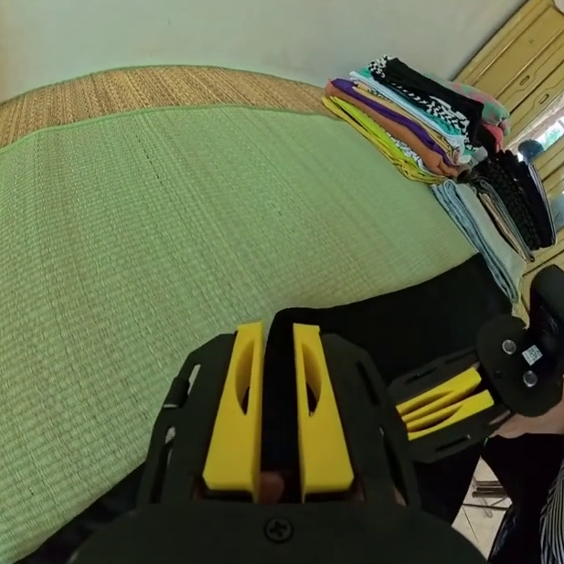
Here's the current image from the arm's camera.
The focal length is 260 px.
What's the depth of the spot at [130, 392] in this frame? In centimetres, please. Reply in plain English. It's about 20.6 cm away.
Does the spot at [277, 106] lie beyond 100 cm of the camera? No
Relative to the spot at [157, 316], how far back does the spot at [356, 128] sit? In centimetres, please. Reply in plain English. About 59.2 cm further away.
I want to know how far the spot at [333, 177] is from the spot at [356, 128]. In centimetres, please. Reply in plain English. They're about 46.4 cm apart.
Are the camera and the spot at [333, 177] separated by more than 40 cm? Yes
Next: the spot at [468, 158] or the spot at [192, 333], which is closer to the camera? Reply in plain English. The closer one is the spot at [192, 333].
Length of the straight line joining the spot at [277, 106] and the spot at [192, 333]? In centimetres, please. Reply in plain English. They're about 72.2 cm apart.
